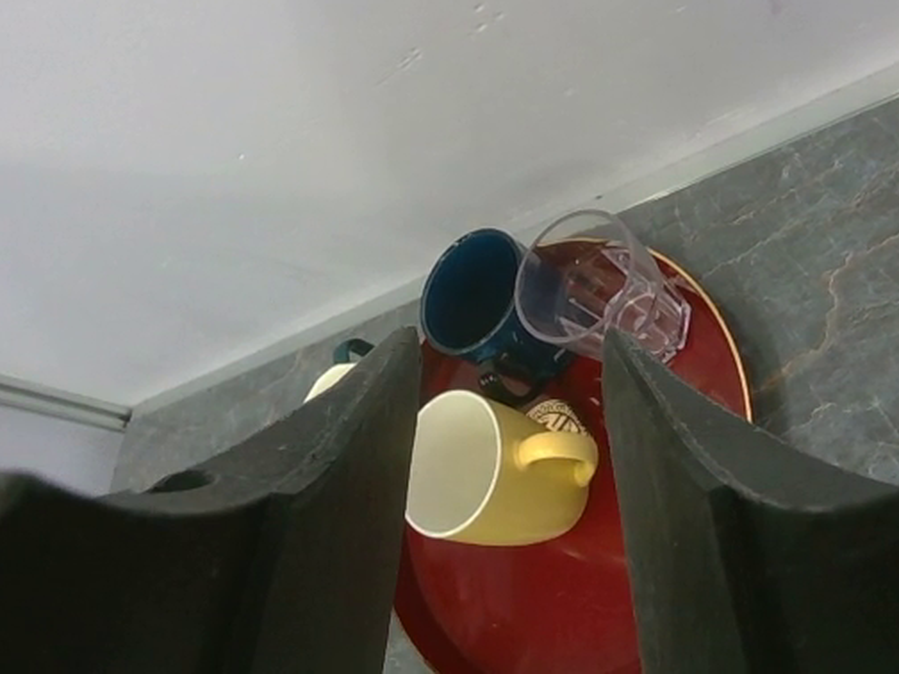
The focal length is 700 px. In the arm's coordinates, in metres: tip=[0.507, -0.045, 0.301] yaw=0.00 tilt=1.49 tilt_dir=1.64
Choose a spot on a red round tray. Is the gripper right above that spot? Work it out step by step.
Red round tray: pixel (543, 607)
Going straight down, the gripper lands at: (869, 551)
Error right in the picture ~ -0.197 m
Error up in the picture ~ -0.007 m
Picture right, in the arm's axes = (cos(yaw), sin(yaw)) = (cos(0.00), sin(0.00)) = (1.000, 0.000)
Picture up, in the arm's axes = (-sin(yaw), cos(yaw)) = (0.000, 1.000)
Move = error right * picture right + error up * picture up = -0.197 * (1.000, 0.000) + (-0.007) * (0.000, 1.000) = (-0.197, -0.007) m
New position = tip + move = (0.507, -0.045) + (-0.197, -0.007) = (0.310, -0.052) m
Distance to move = sqrt((-0.197)**2 + (-0.007)**2) = 0.197 m
Lined up (within 0.02 m)? 0.197 >= 0.02, so no
